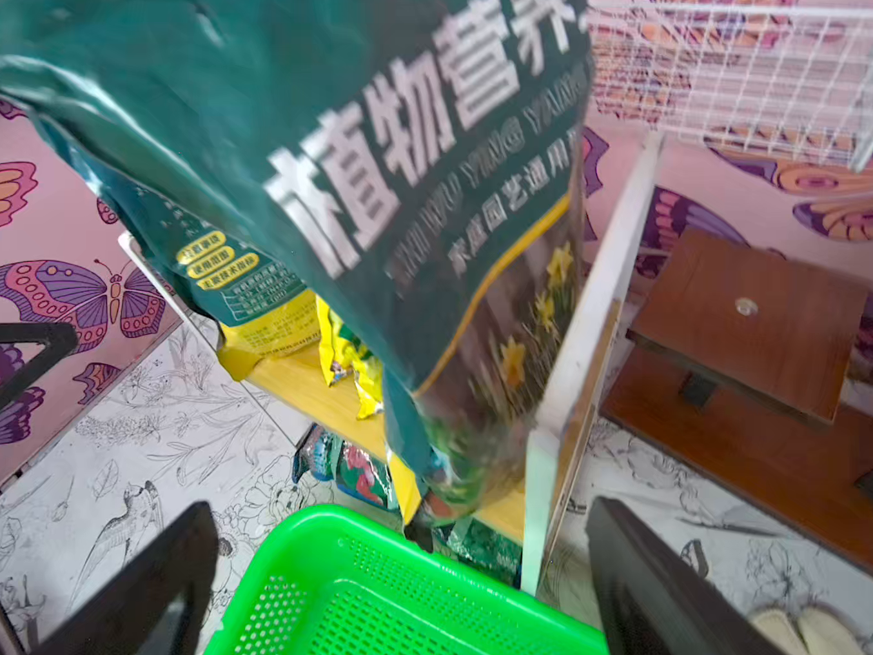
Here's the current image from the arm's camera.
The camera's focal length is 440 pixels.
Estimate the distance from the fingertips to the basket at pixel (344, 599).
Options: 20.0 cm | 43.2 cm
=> 43.2 cm
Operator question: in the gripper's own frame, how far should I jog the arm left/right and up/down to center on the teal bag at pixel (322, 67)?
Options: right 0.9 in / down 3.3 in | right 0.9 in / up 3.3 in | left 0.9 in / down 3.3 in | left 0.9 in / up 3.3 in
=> left 0.9 in / up 3.3 in
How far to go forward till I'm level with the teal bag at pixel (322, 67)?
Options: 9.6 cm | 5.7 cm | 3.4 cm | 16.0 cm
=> 5.7 cm
